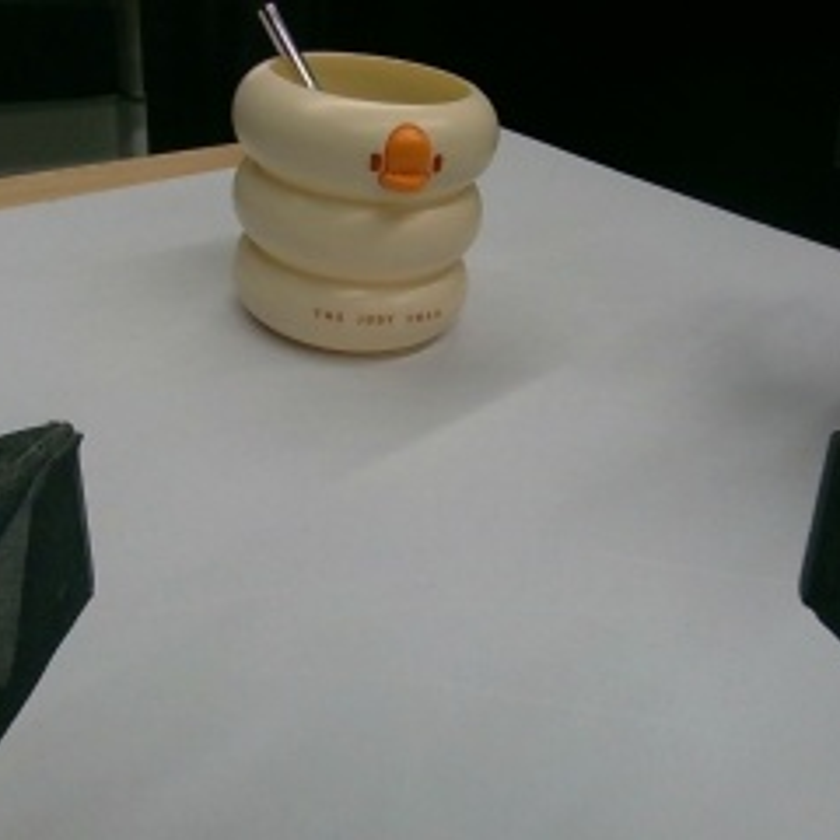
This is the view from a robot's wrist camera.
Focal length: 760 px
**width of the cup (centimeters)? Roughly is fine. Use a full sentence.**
For the cup, the width is 10 cm.

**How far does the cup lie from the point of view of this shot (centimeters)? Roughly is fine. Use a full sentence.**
The camera is separated from the cup by 26 cm.

